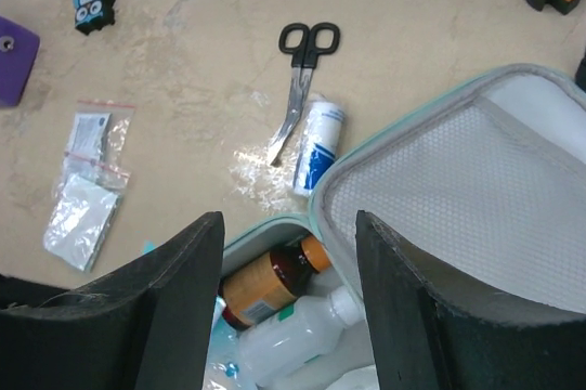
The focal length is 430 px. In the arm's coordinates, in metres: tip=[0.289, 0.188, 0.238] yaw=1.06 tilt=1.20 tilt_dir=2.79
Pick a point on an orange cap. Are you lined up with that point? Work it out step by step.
Orange cap: pixel (320, 265)
Spot straight below the gripper: (395, 264)
Offset right in the picture ~ -0.051 m
Offset up in the picture ~ -0.002 m
Picture right, in the arm's axes = (cos(yaw), sin(yaw)) = (cos(1.06), sin(1.06)) = (0.489, 0.872)
Picture up, in the arm's axes = (-sin(yaw), cos(yaw)) = (-0.872, 0.489)
Move = offset right * picture right + offset up * picture up = -0.051 * (0.489, 0.872) + (-0.002) * (-0.872, 0.489) = (-0.023, -0.045) m
New position = tip + move = (0.289, 0.188) + (-0.023, -0.045) = (0.266, 0.143) m
Distance to move = sqrt((-0.023)**2 + (-0.045)**2) = 0.051 m
Lined up (within 0.02 m)? 0.051 >= 0.02, so no
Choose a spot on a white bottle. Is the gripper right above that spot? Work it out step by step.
White bottle: pixel (305, 330)
Spot straight below the gripper: (395, 264)
Offset right in the picture ~ -0.060 m
Offset up in the picture ~ -0.048 m
Picture right, in the arm's axes = (cos(yaw), sin(yaw)) = (cos(1.06), sin(1.06)) = (0.489, 0.872)
Picture up, in the arm's axes = (-sin(yaw), cos(yaw)) = (-0.872, 0.489)
Move = offset right * picture right + offset up * picture up = -0.060 * (0.489, 0.872) + (-0.048) * (-0.872, 0.489) = (0.013, -0.076) m
New position = tip + move = (0.289, 0.188) + (0.013, -0.076) = (0.302, 0.112) m
Distance to move = sqrt(0.013**2 + (-0.076)**2) = 0.077 m
Lined up (within 0.02 m)? 0.077 >= 0.02, so no
